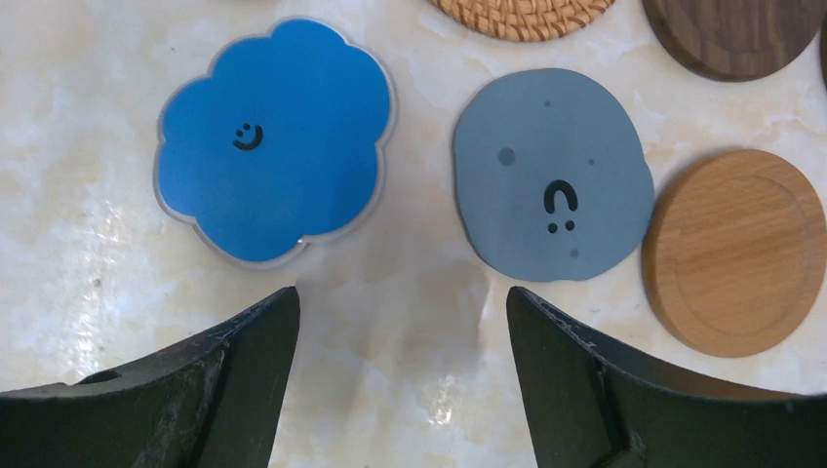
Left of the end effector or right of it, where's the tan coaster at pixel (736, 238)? right
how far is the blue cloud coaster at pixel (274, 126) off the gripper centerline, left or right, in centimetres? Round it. 4 centimetres to the left
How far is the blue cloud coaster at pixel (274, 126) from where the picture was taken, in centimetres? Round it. about 15 centimetres
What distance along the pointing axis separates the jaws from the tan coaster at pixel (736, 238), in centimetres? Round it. about 3 centimetres
